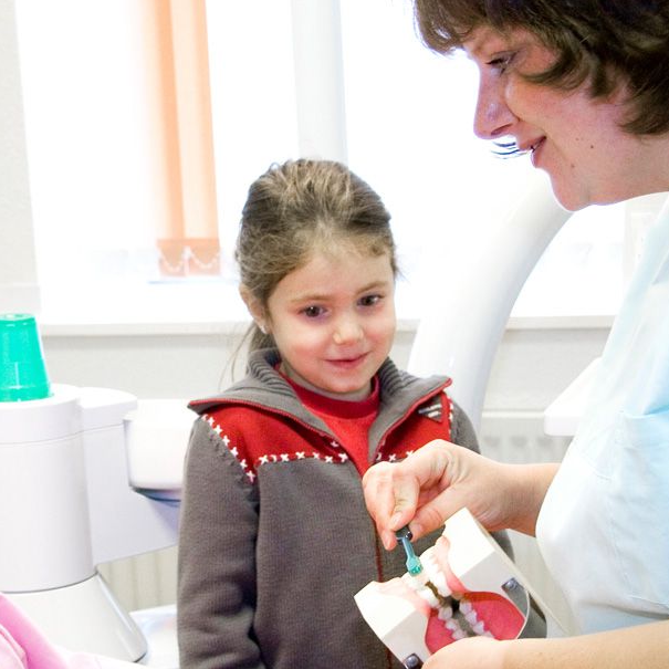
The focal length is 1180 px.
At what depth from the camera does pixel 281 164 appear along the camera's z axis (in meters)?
1.52

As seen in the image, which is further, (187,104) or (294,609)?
(187,104)

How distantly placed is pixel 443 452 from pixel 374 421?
0.27 m

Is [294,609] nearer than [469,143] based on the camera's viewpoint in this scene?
Yes

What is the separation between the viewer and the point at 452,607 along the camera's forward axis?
0.99 metres

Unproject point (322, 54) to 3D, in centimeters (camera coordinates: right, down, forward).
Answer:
(-2, -50, 214)

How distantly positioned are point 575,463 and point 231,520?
0.52 m

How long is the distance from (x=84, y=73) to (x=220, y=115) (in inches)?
12.1

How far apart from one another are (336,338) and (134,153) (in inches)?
47.9

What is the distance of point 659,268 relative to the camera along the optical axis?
98cm

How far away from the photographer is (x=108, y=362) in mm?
2330

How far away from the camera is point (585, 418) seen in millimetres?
946

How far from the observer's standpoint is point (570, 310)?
2.21m

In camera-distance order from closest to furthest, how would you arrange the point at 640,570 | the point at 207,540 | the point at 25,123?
the point at 640,570 → the point at 207,540 → the point at 25,123

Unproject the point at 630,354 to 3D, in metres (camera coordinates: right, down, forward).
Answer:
(0.23, 0.02, 0.92)

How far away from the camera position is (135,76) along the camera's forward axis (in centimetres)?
242

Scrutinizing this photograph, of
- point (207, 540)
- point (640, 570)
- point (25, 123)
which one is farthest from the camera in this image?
point (25, 123)

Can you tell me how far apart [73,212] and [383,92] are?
0.72 m

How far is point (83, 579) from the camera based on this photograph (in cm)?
141

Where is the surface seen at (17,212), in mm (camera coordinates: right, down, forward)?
(-622, -239, 2311)

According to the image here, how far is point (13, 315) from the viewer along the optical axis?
1329 mm

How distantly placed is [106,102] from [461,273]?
131 centimetres

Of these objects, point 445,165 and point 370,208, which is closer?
point 370,208
